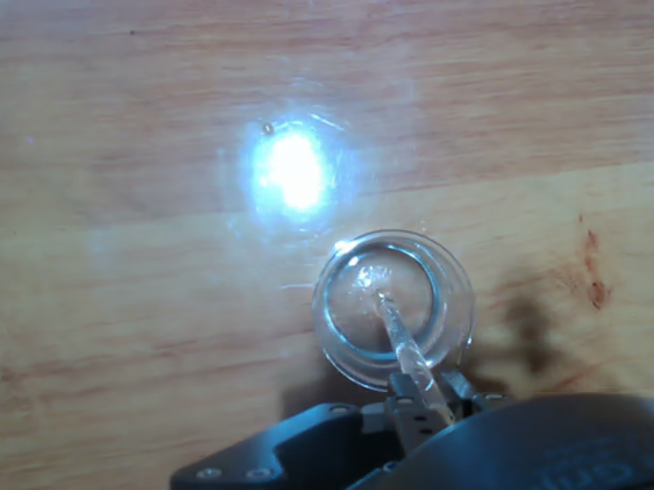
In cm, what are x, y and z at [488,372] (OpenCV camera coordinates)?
(10.6, 8.4, 40.6)

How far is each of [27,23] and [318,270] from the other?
0.247m

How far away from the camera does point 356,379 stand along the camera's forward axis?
401 mm

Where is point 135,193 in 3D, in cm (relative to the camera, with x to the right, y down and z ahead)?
(-12.5, -3.3, 40.2)

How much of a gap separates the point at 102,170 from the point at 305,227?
0.137m

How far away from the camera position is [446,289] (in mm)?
403

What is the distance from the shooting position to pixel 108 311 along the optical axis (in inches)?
15.79

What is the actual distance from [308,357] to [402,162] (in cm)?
14.2

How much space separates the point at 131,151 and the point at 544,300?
0.287 m

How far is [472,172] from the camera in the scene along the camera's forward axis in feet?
1.330

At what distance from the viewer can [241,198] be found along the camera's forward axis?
1.321 feet

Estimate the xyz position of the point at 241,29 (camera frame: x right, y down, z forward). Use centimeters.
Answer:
(-5.6, -14.1, 40.4)

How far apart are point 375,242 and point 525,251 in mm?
99

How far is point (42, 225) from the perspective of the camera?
0.401 m

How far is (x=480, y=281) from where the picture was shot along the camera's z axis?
1.330 feet

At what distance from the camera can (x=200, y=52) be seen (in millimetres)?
403

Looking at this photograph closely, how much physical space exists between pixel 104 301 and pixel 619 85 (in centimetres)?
36.5

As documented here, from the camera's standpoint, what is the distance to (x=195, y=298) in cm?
40.2
